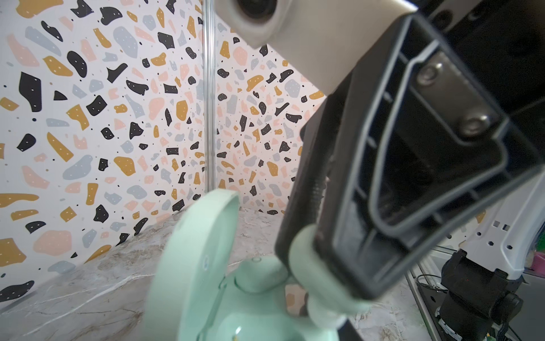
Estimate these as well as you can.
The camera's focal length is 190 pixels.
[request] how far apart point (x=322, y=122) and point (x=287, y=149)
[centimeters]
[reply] I'd say 65.3 centimeters.
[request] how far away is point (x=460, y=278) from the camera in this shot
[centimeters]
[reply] I'd estimate 32.3 centimeters.
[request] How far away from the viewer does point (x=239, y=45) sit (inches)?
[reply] Point (x=239, y=45) sits about 27.3 inches away.
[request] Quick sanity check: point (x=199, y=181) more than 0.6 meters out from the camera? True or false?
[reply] True
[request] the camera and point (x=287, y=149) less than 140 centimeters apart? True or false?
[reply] True
